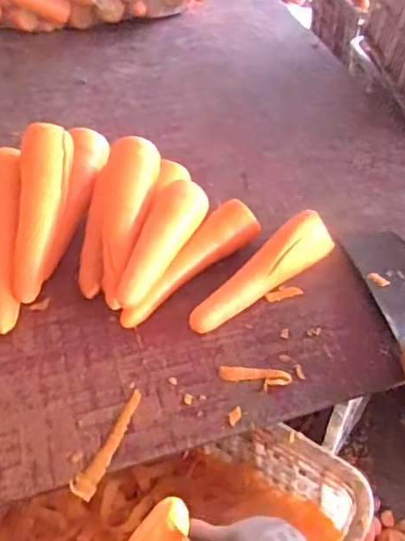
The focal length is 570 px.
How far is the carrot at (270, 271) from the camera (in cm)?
60.3
